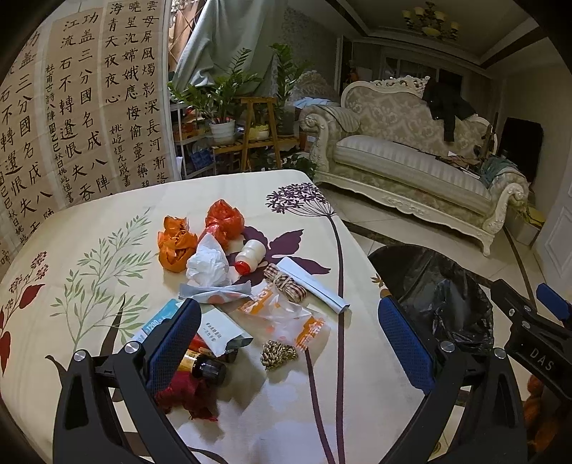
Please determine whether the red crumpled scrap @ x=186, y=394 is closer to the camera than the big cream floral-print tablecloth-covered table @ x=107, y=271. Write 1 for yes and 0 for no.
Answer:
1
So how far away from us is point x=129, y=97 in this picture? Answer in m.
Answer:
0.611
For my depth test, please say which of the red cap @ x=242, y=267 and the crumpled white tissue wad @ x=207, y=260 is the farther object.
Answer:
red cap
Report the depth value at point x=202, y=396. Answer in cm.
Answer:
11.9
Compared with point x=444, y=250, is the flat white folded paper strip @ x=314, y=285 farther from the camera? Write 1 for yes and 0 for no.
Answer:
0
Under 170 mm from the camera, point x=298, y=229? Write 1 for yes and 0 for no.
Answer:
0
